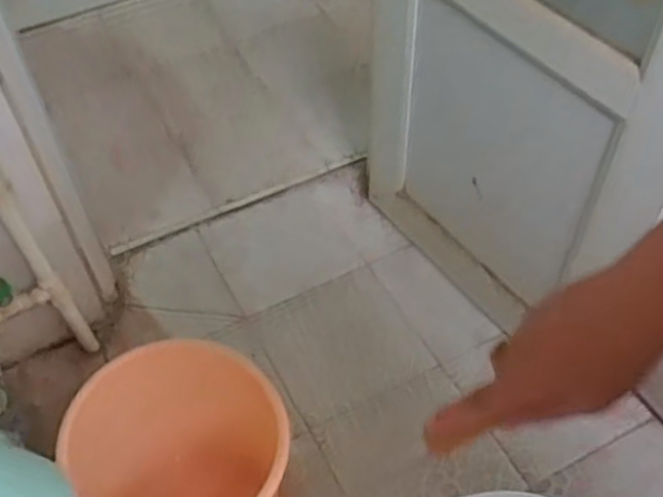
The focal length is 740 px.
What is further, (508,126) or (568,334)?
(508,126)

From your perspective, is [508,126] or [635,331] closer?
[635,331]

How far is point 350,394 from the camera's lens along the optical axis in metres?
1.43

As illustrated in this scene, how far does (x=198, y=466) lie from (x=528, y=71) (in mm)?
868

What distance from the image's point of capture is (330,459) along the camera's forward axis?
1.36m

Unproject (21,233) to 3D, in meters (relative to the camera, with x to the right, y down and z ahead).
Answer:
(-0.527, -0.025, 1.256)

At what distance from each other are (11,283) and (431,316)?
2.683ft

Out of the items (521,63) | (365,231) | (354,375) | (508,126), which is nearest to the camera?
(521,63)

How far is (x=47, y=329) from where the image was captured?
1.47m

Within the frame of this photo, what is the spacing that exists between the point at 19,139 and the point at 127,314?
502 mm

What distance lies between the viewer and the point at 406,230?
162.7cm

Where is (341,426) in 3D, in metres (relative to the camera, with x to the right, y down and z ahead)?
(0.020, 0.341, 1.390)

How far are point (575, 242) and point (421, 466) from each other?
1.636ft

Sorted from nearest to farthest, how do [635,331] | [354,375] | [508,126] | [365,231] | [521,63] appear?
1. [635,331]
2. [521,63]
3. [508,126]
4. [354,375]
5. [365,231]

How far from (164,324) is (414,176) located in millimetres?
601

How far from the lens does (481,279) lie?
149.4 cm

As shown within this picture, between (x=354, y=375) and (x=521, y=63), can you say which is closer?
(x=521, y=63)

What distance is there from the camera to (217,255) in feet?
5.36

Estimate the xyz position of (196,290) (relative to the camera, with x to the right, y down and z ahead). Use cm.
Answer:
(-29.1, 9.1, 158.2)

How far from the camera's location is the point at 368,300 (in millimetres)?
1564

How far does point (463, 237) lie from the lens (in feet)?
4.89

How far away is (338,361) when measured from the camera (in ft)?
4.85

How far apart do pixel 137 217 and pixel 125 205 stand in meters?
0.05
